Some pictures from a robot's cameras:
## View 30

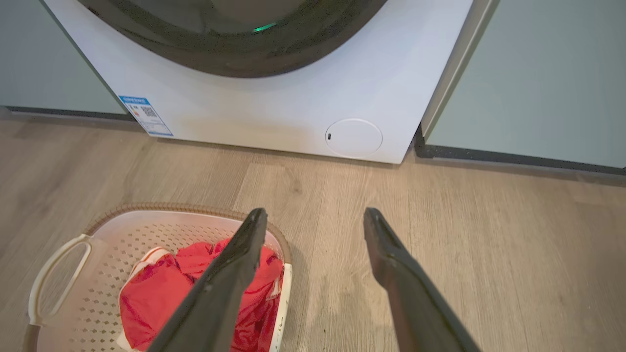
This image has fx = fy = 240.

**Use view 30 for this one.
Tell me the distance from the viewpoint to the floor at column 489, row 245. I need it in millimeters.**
around 450 millimetres

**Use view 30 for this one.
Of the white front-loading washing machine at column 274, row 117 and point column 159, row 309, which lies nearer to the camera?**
point column 159, row 309

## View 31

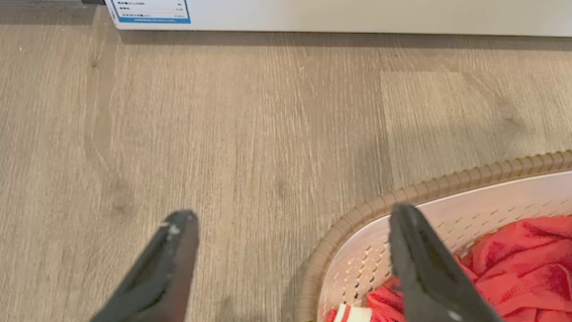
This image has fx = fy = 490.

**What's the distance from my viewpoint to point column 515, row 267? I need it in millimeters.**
around 312 millimetres

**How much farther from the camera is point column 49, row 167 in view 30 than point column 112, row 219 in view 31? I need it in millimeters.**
165 millimetres

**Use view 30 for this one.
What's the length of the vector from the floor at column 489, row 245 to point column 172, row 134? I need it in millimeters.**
around 709 millimetres

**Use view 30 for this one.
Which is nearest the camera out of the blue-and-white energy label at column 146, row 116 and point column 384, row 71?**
point column 384, row 71

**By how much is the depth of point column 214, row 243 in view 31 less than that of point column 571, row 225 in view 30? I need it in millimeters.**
67 millimetres

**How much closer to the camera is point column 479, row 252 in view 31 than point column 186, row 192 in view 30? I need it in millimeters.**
198 millimetres

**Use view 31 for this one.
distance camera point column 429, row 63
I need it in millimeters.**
around 485 millimetres

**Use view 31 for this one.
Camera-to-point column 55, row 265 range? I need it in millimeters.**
around 393 millimetres

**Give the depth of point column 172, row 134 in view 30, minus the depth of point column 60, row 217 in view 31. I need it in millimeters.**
145 millimetres

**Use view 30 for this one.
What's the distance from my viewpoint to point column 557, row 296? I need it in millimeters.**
around 395 millimetres

